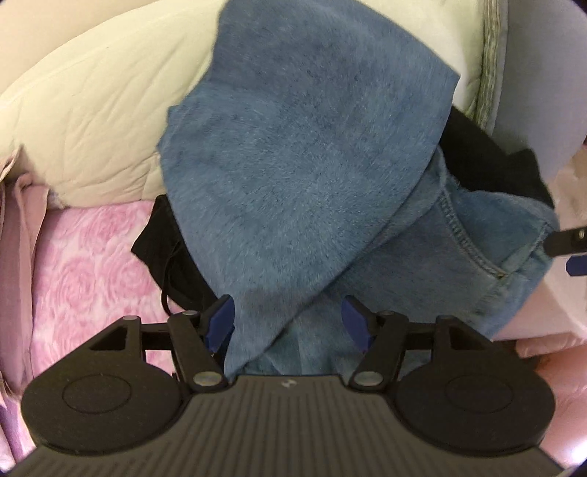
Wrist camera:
What's the distance to the cream pillow at pixel (110, 110) from the camera position? Report lengths in centimetres. Answer in JSON. Answer: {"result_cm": 24}
What depth does the camera see the pink rose-patterned bedspread at pixel (92, 264) at? Report lengths in centimetres. Answer in JSON. Answer: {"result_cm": 34}
Camera-wise, point (115, 262) or point (196, 46), which is closer? Answer in JSON. Answer: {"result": "point (196, 46)"}
how far away is point (204, 159) from the camera in this shot
Report lengths in centimetres. Answer in JSON. Answer: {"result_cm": 20}
Distance of point (371, 128) from the lens? Report lengths in centimetres. Answer in JSON. Answer: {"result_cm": 16}
Point (446, 355) and point (118, 263): how much farther off is the second one? Report lengths in centimetres. Answer in JSON. Answer: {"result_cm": 27}
What distance is point (348, 31) from the camera at? Report lengths in centimetres. Answer in JSON. Answer: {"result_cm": 14}
